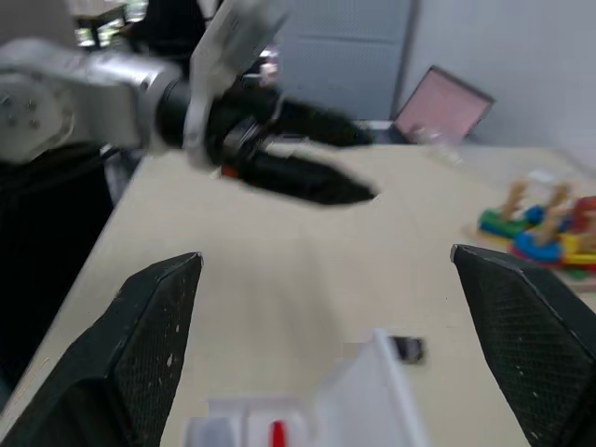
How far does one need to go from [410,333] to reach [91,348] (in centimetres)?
32.4

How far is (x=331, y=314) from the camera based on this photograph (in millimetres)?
355

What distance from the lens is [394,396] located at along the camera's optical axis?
17.8 centimetres

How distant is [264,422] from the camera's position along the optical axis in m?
0.261

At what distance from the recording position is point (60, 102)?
0.223 m

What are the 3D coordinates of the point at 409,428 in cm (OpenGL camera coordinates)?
(5.1, -9.1, -16.1)

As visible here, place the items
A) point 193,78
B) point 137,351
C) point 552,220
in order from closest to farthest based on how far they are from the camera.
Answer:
point 137,351, point 193,78, point 552,220

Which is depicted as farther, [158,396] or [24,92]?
[24,92]

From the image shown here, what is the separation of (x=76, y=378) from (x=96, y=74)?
223 mm

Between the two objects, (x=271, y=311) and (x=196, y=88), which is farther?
(x=271, y=311)

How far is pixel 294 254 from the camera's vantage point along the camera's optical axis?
42.5cm

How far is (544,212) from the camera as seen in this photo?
1.479ft

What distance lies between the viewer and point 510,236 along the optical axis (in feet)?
1.472

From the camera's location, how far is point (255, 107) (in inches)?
8.78

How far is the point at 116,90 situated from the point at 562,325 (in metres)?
0.242

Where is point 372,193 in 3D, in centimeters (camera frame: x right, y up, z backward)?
(4.7, 1.8, -21.5)

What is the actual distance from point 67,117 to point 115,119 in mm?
29

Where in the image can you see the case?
(358, 397)
